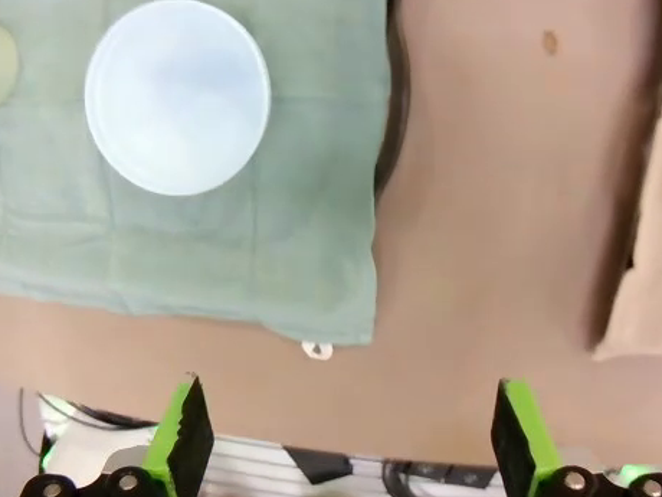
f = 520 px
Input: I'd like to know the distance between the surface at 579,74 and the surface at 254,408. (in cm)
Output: 36.4
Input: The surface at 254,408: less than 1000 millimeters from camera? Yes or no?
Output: Yes
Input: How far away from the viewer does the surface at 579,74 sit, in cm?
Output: 30.0
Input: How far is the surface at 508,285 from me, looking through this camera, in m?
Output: 0.364
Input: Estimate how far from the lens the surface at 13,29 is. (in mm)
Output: 319
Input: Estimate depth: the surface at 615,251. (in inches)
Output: 13.6
